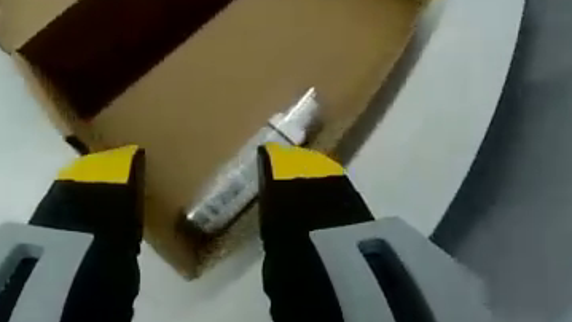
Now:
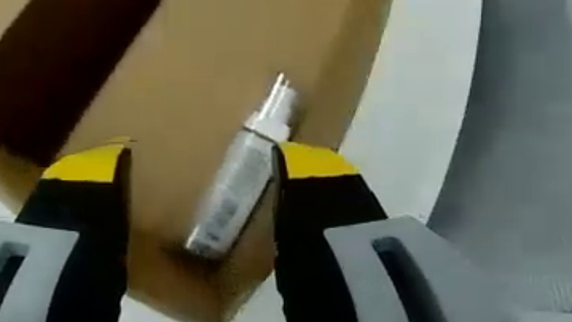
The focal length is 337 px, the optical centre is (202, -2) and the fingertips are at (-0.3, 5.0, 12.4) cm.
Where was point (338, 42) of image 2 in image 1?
[366, 73]
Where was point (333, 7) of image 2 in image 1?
[369, 45]
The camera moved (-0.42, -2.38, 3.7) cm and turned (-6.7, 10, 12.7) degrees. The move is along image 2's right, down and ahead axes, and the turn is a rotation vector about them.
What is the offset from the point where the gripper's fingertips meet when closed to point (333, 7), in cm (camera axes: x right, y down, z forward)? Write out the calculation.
Match in image 1: (369, 45)
Lens distortion: too large to triangulate
Depth by eye ~ 24.2 cm
Right of the camera ~ 10.0 cm
Down from the camera ~ 0.7 cm
Offset = (right, down, depth) - fingertips = (10.0, 0.7, 24.2) - (-0.3, 5.0, 12.4) = (10.3, -4.3, 11.8) cm
Would the fingertips close on that exact spot? no
